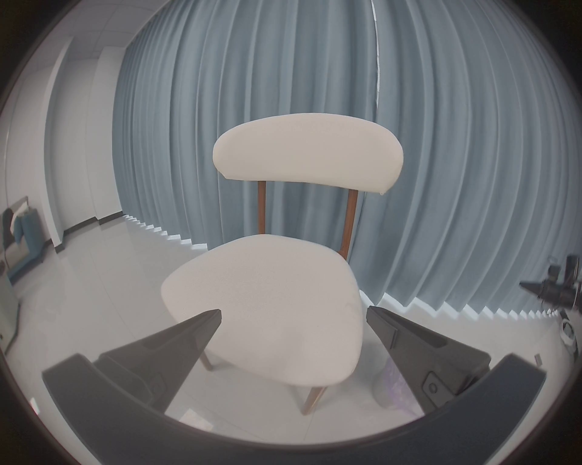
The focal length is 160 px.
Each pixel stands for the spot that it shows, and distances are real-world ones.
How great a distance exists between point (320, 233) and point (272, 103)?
68.7 cm

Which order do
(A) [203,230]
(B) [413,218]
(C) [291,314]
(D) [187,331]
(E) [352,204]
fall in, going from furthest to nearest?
(A) [203,230], (B) [413,218], (E) [352,204], (C) [291,314], (D) [187,331]

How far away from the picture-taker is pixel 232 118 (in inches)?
27.18

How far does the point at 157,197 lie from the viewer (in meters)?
1.193

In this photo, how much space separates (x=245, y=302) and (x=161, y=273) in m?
1.015

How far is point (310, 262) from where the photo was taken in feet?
1.249

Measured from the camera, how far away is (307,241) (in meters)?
0.488

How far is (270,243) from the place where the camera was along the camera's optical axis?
18.24 inches

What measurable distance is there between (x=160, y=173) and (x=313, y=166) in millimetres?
1392

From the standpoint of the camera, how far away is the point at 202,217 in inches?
39.00

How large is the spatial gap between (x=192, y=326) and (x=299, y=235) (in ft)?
2.455

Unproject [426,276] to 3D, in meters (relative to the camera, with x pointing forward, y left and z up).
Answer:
(0.609, -0.672, -0.215)

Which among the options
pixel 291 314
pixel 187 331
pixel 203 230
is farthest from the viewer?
pixel 203 230

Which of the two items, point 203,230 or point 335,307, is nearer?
point 335,307

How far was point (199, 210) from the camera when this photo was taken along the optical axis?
41.66 inches

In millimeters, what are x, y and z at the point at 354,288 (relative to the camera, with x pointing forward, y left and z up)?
(301, -133, -116)

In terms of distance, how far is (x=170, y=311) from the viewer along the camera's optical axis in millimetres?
225

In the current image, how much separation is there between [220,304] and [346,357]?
219mm

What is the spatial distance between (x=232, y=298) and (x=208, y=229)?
91.2 centimetres

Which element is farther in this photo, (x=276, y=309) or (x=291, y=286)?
(x=291, y=286)

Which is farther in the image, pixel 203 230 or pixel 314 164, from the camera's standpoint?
pixel 203 230

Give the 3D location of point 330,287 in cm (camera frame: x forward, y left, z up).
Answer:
(29.9, -8.1, -11.0)

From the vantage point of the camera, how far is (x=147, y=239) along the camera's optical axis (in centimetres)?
123.5
